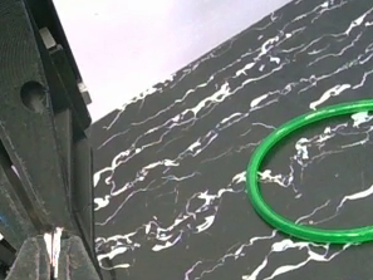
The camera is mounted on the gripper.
Input: What is the depth value of the spot at (x=304, y=8)?
Output: 847 mm
Input: At what distance from the camera does the spot at (x=218, y=216) appear?
Output: 629 mm
Input: I need to know which of the spot at (x=36, y=257) and the spot at (x=244, y=23) is farther from the camera.
Output: The spot at (x=244, y=23)
Input: Please determine whether the spot at (x=141, y=192) is closer to the camera than the spot at (x=249, y=277).
Output: Nope
